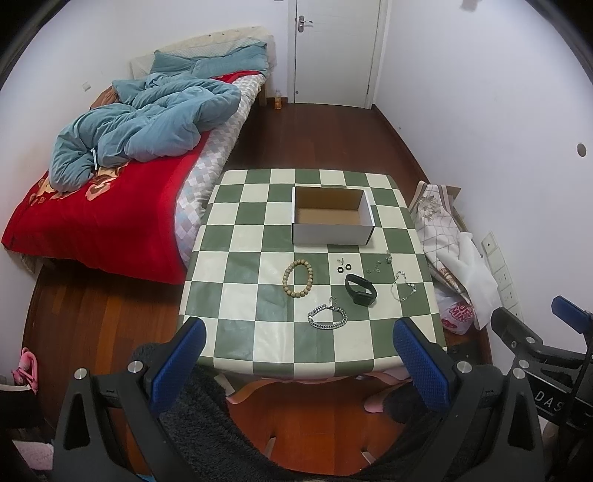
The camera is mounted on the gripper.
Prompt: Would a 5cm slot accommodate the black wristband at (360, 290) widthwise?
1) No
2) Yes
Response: 1) No

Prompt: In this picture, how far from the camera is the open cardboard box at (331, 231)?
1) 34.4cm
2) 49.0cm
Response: 2) 49.0cm

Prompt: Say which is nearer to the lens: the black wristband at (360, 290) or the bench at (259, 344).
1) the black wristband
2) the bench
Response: 2) the bench

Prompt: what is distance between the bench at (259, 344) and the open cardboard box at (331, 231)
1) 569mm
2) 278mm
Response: 2) 278mm

